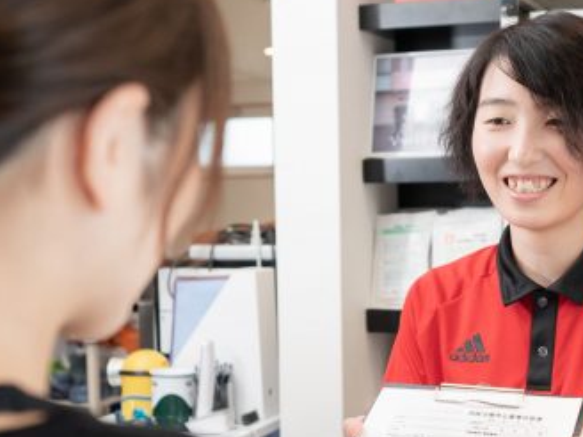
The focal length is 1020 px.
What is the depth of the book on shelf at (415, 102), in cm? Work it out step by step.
Edge pixels: (423, 51), (422, 156)
Actual size ≈ 29.1 cm
Apparent size = √((423 − 422)² + (156 − 51)²) = 105 px
Depth = focal length × actual size ÷ apparent size = 1020 × 29.1 ÷ 105 = 282.7 cm
